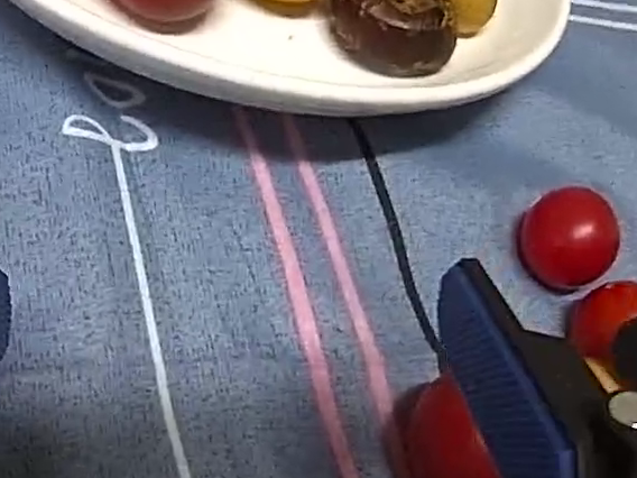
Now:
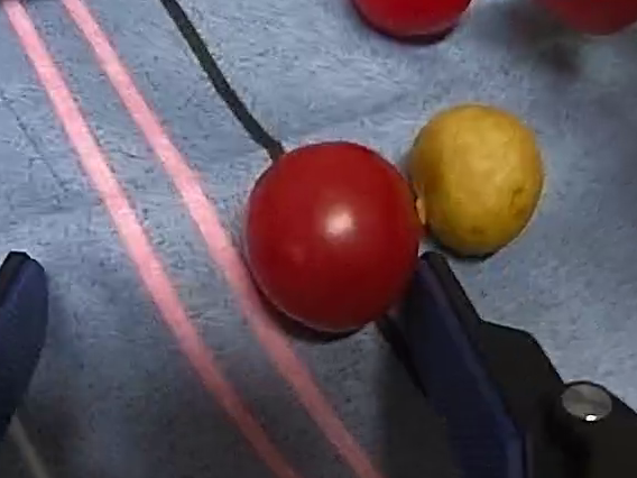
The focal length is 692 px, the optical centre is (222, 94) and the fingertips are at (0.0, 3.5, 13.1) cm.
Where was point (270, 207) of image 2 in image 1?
[430, 403]
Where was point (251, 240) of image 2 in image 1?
[411, 426]
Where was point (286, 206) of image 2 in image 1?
[441, 406]
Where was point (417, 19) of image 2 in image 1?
[565, 277]
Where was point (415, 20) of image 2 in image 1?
[563, 277]
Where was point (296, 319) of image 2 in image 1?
out of view
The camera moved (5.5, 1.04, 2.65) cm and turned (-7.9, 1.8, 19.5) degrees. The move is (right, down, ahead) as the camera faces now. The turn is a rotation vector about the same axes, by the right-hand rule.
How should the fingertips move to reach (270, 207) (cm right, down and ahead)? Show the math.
Same point in image 1: (430, 403)
Lens distortion: too large to triangulate
Estimated depth ≈ 11.2 cm
Right of the camera = (x - centre x) * depth / focal length = (270 - 222) * 11.2 / 692 = 0.8 cm
Down from the camera = (y - centre y) * depth / focal length = (207 - 94) * 11.2 / 692 = 1.8 cm
Offset = (right, down, depth) - fingertips = (0.8, 1.8, 11.2) - (0.0, 3.5, 13.1) = (0.8, -1.7, -1.9) cm
If I closed now, would that point be between the fingertips? no
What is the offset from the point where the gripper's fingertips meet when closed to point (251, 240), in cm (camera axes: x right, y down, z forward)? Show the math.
Same point in image 1: (411, 426)
Lens distortion: too large to triangulate
Estimated depth ≈ 11.4 cm
Right of the camera = (x - centre x) * depth / focal length = (251 - 222) * 11.4 / 692 = 0.5 cm
Down from the camera = (y - centre y) * depth / focal length = (240 - 94) * 11.4 / 692 = 2.4 cm
Offset = (right, down, depth) - fingertips = (0.5, 2.4, 11.4) - (0.0, 3.5, 13.1) = (0.5, -1.1, -1.7) cm
If I closed now, would that point be between the fingertips? maybe
